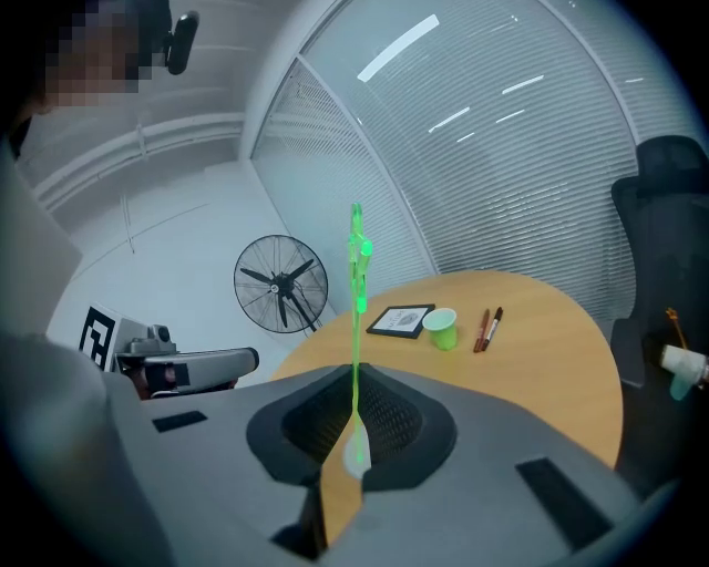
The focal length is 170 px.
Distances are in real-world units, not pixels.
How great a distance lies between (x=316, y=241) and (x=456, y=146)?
1.12 meters

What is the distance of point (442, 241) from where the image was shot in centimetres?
74.3

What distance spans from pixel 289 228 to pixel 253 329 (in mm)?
987

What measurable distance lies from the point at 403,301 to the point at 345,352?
0.31 metres

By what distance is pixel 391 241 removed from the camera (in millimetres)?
912

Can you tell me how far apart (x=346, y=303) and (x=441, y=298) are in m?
1.04

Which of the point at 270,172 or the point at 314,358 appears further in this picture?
the point at 270,172

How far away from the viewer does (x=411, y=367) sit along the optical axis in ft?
1.15

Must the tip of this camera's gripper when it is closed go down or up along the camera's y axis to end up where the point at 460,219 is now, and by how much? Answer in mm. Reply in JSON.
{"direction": "up", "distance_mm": 321}

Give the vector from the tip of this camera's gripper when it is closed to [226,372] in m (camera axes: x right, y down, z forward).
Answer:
(-0.106, 0.027, 0.007)

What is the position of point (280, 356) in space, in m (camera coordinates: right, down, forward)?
(-0.719, 0.720, 1.452)

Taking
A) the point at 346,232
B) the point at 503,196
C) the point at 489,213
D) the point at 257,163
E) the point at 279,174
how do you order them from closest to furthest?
the point at 503,196 → the point at 489,213 → the point at 346,232 → the point at 279,174 → the point at 257,163

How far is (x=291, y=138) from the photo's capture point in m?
0.94

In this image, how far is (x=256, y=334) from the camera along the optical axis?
1.36 m

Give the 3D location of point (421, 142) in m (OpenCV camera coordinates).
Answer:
(0.280, -0.593, 0.568)

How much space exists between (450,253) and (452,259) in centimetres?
3.6

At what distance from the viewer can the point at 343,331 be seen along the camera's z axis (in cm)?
69.2

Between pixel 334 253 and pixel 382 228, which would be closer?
pixel 382 228

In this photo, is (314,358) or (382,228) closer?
(314,358)

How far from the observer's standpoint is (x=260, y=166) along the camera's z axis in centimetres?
129.4

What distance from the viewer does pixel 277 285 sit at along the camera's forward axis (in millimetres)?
1173

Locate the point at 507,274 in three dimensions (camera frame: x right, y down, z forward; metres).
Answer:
(0.503, -0.023, 0.442)

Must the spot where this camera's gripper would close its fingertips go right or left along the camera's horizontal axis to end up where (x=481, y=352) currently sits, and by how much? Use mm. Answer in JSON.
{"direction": "right", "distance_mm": 262}

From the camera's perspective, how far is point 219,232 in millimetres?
1285

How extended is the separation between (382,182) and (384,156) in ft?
0.41

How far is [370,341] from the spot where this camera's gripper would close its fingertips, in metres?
0.45

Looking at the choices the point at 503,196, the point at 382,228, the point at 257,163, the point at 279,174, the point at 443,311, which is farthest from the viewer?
the point at 257,163
